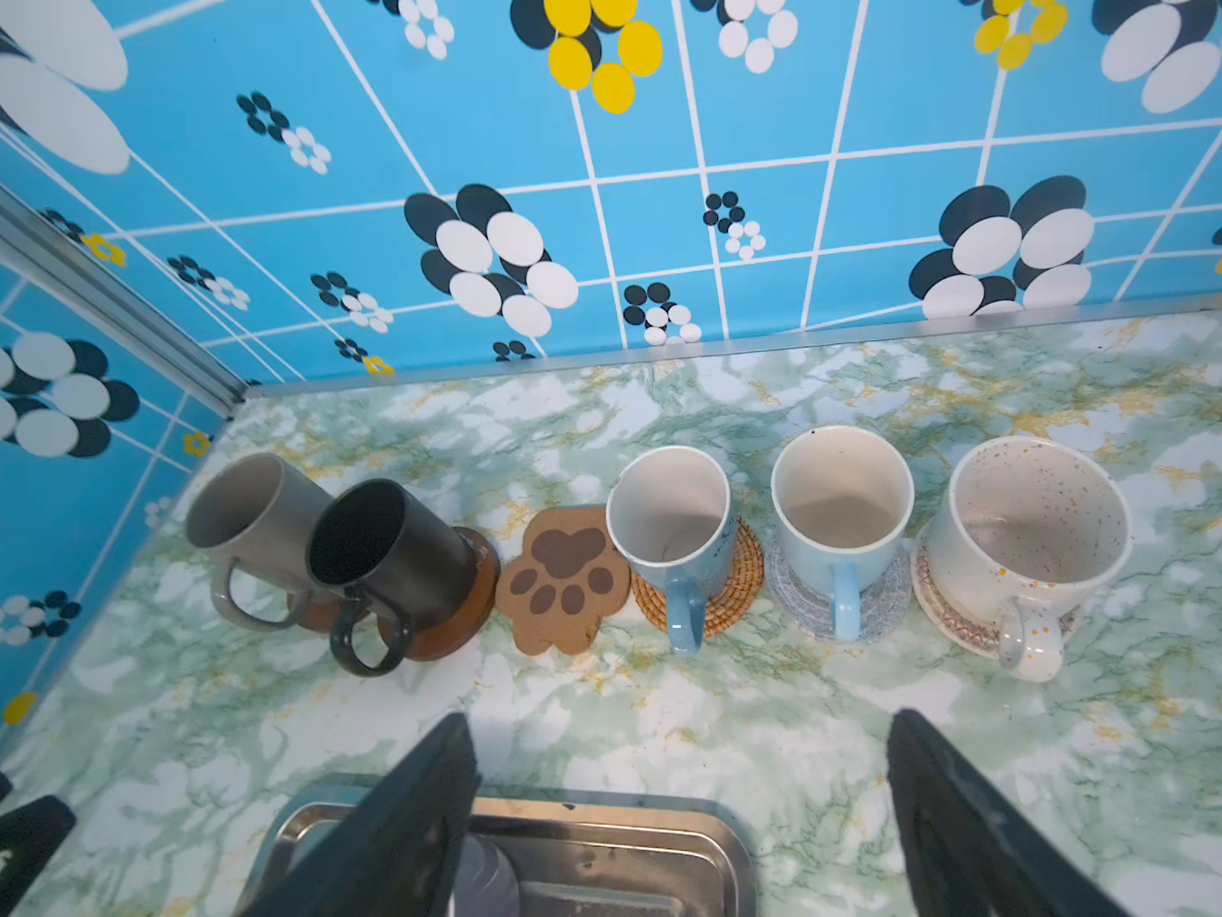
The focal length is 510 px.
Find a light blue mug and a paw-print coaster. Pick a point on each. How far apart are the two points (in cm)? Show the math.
Light blue mug: pixel (838, 479), depth ~ 35.8 cm
Paw-print coaster: pixel (564, 587), depth ~ 42.7 cm
Difference in the image plane ~ 22.5 cm
Depth difference = 42.7 - 35.8 = 6.9 cm
Total distance = sqrt(difference in the image plane**2 + depth difference**2) = sqrt(22.5**2 + 6.9**2) = 23.5 cm
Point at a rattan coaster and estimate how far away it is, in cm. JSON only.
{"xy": [726, 606], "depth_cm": 39.1}
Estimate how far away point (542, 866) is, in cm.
32.8
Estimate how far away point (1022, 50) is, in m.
0.359
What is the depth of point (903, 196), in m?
0.445
